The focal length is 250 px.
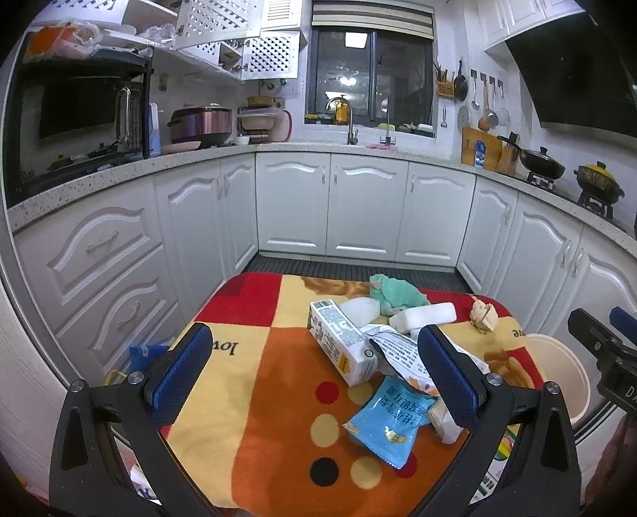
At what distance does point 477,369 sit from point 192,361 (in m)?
0.111

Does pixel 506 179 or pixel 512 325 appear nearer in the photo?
pixel 512 325

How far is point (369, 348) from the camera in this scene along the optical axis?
0.837 ft

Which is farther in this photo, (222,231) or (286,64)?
(286,64)

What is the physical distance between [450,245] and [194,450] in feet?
5.480

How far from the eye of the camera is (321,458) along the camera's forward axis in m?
0.179

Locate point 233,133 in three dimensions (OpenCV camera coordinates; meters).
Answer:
(-0.605, -0.932, 1.559)

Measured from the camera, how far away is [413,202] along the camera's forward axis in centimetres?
136.9

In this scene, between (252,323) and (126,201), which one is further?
(126,201)

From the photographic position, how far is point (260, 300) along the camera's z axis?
0.412m

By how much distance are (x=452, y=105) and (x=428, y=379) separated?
2108mm

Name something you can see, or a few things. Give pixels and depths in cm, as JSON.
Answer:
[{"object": "crumpled blue snack wrapper", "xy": [384, 424], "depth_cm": 19.7}]

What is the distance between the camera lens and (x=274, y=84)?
1.579 metres

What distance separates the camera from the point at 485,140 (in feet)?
4.167

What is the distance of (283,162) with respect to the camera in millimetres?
1356

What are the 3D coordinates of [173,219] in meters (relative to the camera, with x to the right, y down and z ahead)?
(-0.461, -0.132, 0.696)

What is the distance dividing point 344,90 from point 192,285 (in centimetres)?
185.4

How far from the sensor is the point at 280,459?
0.581ft
